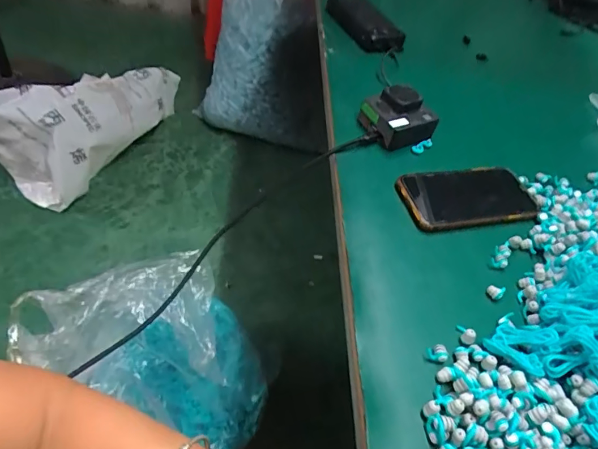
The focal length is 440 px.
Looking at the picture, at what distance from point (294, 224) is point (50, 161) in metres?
0.724

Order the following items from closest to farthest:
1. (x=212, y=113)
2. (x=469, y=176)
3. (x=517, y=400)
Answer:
(x=517, y=400), (x=469, y=176), (x=212, y=113)

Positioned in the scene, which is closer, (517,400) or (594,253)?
(517,400)

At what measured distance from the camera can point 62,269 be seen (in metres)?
1.204

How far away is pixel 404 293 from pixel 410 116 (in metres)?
0.244

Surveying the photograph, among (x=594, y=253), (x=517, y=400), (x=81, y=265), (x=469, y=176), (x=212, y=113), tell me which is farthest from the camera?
(x=212, y=113)

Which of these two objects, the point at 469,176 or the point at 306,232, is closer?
the point at 469,176

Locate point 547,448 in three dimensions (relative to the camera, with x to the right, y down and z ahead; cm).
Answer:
(18.1, 16.3, 32.1)

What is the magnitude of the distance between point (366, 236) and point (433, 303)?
0.313 feet

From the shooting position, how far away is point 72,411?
0.276 metres

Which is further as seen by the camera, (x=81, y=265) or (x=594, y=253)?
(x=81, y=265)

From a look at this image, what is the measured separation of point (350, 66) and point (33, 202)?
42.94 inches

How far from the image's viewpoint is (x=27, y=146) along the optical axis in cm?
122.7

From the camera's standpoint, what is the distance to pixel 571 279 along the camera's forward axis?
400 mm

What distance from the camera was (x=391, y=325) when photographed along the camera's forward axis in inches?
15.43

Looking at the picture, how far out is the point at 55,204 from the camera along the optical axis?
50.83 inches

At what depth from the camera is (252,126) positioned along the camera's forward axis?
1.559 m

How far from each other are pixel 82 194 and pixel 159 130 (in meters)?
0.364

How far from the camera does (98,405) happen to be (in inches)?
11.23

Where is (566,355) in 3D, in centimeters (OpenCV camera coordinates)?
(21.8, 10.7, 36.1)

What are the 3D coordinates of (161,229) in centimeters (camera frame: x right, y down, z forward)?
(-41.6, 1.5, 133.8)

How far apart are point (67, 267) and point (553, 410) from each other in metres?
1.205

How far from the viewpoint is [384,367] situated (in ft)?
1.205
